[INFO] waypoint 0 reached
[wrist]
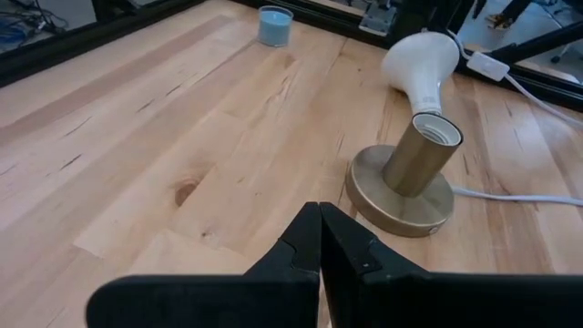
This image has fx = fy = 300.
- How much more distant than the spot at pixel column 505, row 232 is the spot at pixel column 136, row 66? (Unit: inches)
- 3.3 inches.
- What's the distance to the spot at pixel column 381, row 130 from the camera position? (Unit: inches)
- 13.7 inches.
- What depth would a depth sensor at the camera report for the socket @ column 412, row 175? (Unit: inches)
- 9.4 inches.
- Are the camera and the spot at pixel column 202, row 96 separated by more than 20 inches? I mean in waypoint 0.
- No.
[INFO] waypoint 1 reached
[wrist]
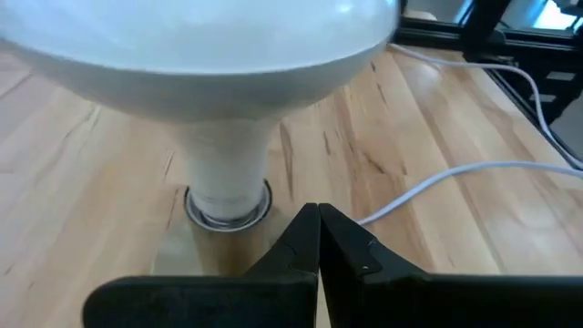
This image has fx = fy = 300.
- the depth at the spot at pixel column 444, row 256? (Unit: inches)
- 8.5 inches.
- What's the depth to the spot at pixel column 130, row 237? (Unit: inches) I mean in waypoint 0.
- 8.0 inches.
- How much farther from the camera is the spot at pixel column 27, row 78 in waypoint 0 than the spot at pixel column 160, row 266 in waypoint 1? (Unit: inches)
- 4.4 inches.
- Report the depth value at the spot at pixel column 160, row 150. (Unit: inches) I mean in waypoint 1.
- 10.3 inches.
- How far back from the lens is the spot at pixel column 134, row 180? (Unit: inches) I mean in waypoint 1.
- 9.3 inches.
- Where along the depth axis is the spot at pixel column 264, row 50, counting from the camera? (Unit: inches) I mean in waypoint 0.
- 17.4 inches.
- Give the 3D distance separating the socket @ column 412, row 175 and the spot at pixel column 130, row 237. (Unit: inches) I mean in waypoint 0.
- 8.5 inches.
